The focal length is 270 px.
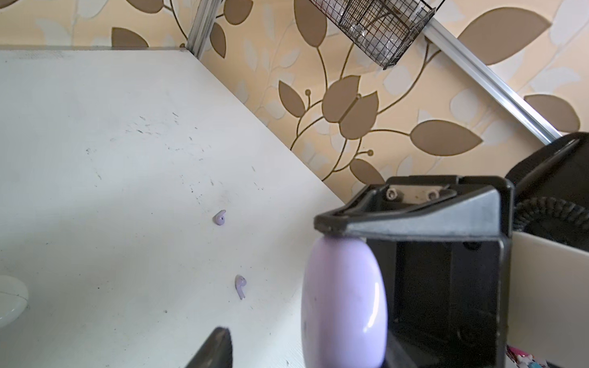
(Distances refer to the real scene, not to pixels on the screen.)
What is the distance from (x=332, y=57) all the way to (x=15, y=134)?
61.9 centimetres

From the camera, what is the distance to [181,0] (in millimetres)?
706

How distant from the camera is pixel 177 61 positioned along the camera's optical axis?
2.368 ft

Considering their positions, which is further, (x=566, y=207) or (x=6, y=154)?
(x=6, y=154)

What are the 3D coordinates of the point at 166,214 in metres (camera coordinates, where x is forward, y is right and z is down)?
(0.430, -0.201, 0.046)

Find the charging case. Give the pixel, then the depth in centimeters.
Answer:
(343, 316), 7.4 centimeters

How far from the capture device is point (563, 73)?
50.2cm

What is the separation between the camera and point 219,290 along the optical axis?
1.304 feet

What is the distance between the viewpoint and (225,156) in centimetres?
59.3

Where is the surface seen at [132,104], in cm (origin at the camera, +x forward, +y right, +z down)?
(54.1, -31.7, -14.6)

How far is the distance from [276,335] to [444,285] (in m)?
0.33

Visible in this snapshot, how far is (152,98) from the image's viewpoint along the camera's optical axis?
58.2 cm

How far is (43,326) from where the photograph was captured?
277 millimetres

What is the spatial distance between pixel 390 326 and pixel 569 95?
64.9 centimetres

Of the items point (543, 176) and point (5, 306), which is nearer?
point (543, 176)

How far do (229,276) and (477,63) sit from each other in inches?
23.97

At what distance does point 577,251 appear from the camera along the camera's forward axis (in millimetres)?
109
